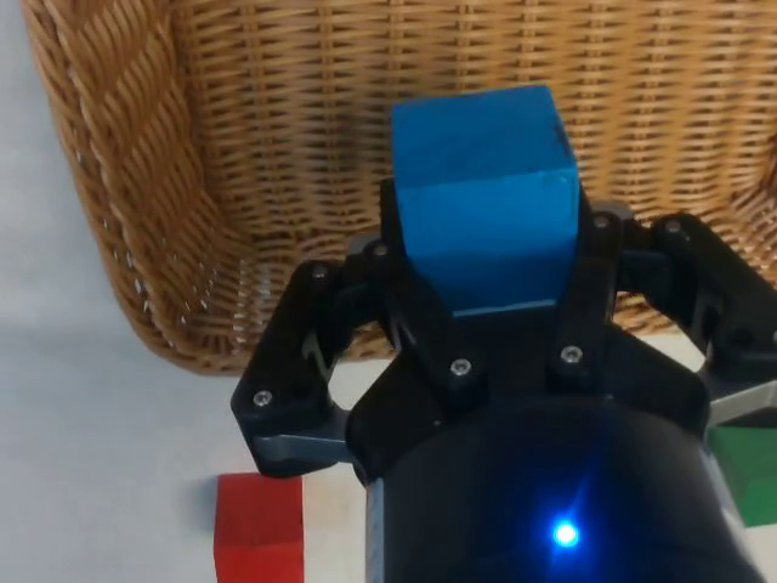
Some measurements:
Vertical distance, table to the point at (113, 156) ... 0.06 metres
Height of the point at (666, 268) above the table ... 0.15 metres
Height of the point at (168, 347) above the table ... 0.07 metres
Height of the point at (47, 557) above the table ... 0.00 metres
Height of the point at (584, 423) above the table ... 0.21 metres
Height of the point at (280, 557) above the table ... 0.05 metres
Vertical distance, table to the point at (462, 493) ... 0.21 metres
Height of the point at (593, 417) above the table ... 0.20 metres
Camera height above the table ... 0.28 metres
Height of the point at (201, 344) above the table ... 0.06 metres
